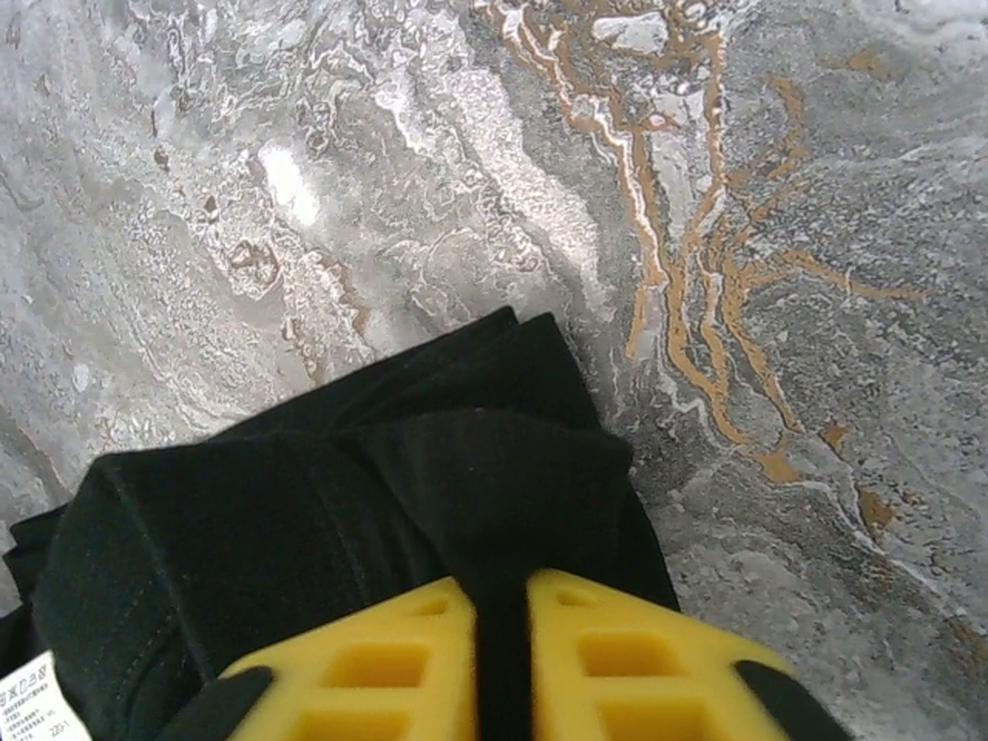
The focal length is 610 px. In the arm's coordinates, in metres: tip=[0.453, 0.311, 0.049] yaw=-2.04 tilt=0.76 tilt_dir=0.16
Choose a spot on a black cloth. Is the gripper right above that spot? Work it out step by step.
Black cloth: at (460, 459)
Where the gripper would land: (571, 571)
Offset right in the picture: about -0.002 m
Offset up in the picture: about 0.021 m
Picture right, in the arm's axes = (cos(yaw), sin(yaw)) = (cos(-2.04), sin(-2.04)) = (-0.452, -0.892)
Picture up, in the arm's axes = (-sin(yaw), cos(yaw)) = (0.892, -0.452)
Move = offset right * picture right + offset up * picture up = -0.002 * (-0.452, -0.892) + 0.021 * (0.892, -0.452) = (0.020, -0.008) m
Goal = tip + move = (0.453, 0.311) + (0.020, -0.008) = (0.473, 0.303) m
Distance to move = sqrt(0.020^2 + (-0.008)^2) = 0.022 m
Lined up (within 0.02 m)? 0.022 >= 0.02, so no
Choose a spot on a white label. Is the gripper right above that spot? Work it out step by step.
White label: at (36, 713)
Where the gripper would land: (571, 571)
Offset right in the picture: about -0.111 m
Offset up in the picture: about -0.031 m
Picture right, in the arm's axes = (cos(yaw), sin(yaw)) = (cos(-2.04), sin(-2.04)) = (-0.452, -0.892)
Picture up, in the arm's axes = (-sin(yaw), cos(yaw)) = (0.892, -0.452)
Move = offset right * picture right + offset up * picture up = -0.111 * (-0.452, -0.892) + (-0.031) * (0.892, -0.452) = (0.023, 0.113) m
Goal = tip + move = (0.453, 0.311) + (0.023, 0.113) = (0.476, 0.424) m
Distance to move = sqrt(0.023^2 + 0.113^2) = 0.115 m
Lined up (within 0.02 m)? 0.115 >= 0.02, so no
